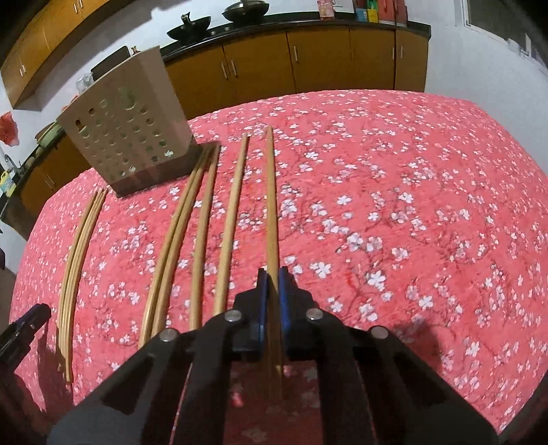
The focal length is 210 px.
Q1. Taking 8 centimeters as the threshold, is the holder at (x=126, y=126) beyond it from the camera? Return a boolean.
A1. True

Q2. Tell me how far into the scene pixel (x=301, y=195) sits, measured from the camera.
A2. Its depth is about 16.7 centimeters.

Q3. How much distance separates the camera from pixel (x=277, y=48)?
A3. About 92.0 centimeters.

Q4. How far is pixel (x=213, y=150) to the holder at (x=126, y=126)?
A4. About 10.8 centimeters apart.

